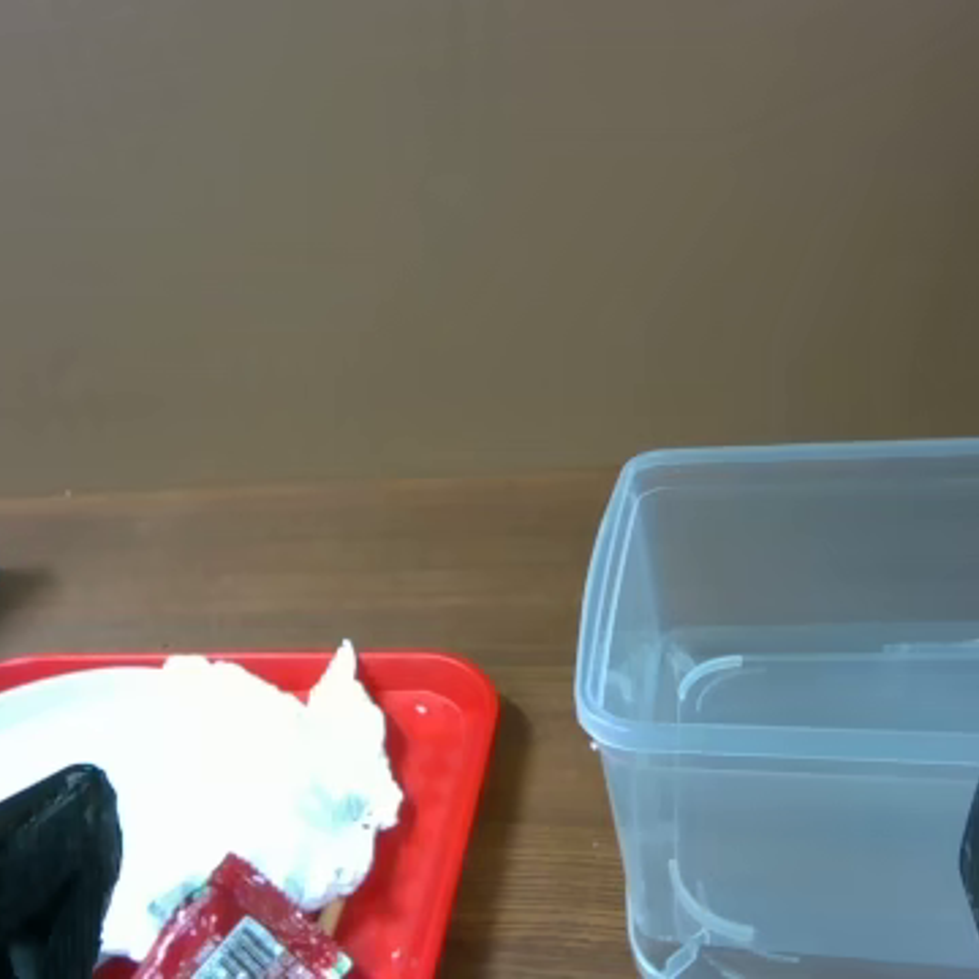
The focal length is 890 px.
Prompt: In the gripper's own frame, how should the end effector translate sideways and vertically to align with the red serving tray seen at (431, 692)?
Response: To line the gripper up with the red serving tray seen at (431, 692) in its own frame, it should move 53mm left and 187mm down.

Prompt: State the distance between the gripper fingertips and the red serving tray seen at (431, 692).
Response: The red serving tray seen at (431, 692) is located 326mm from the end effector's fingertips.

